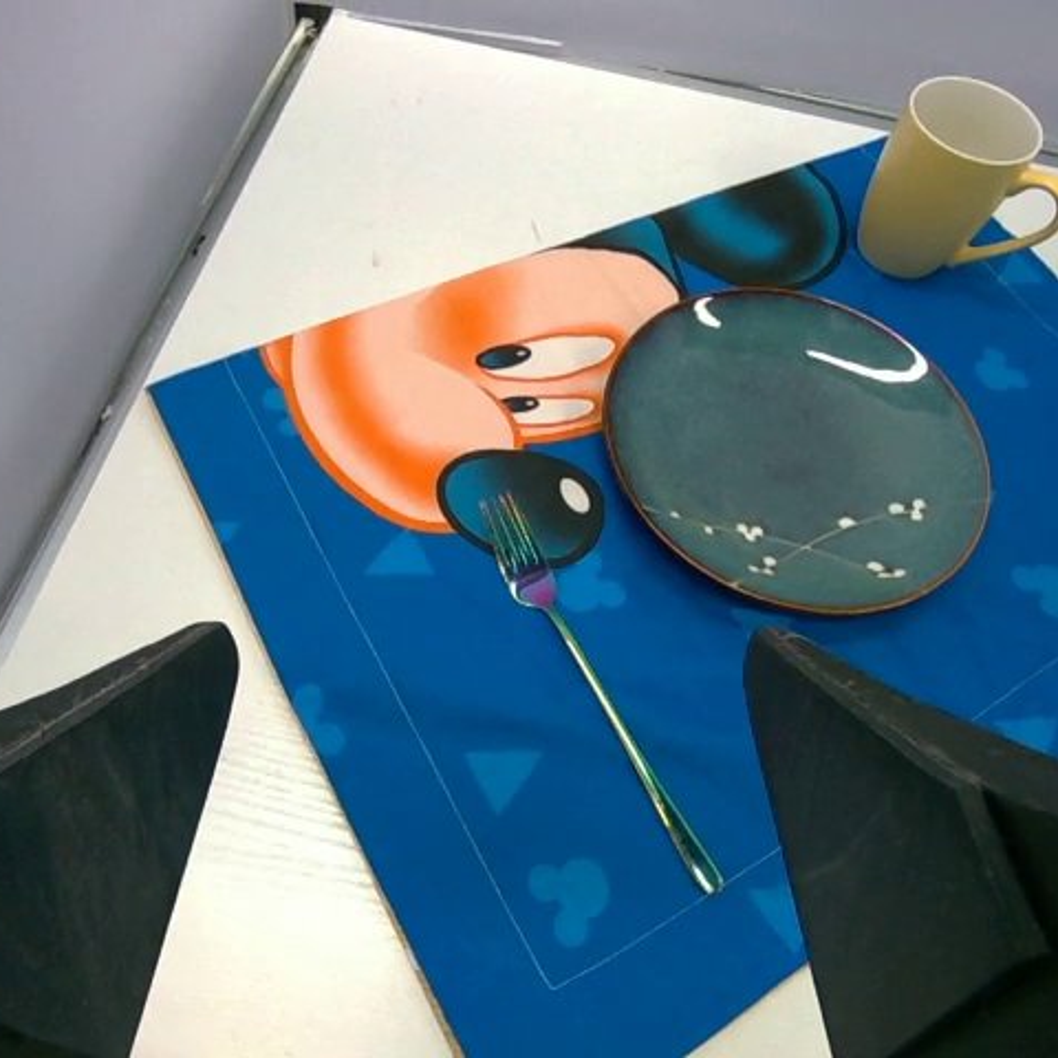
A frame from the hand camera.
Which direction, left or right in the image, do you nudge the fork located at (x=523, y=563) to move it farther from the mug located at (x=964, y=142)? left
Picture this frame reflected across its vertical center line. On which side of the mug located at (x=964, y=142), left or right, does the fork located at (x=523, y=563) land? right
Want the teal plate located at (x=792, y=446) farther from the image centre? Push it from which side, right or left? left
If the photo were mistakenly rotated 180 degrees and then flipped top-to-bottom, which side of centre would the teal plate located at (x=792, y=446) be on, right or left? left
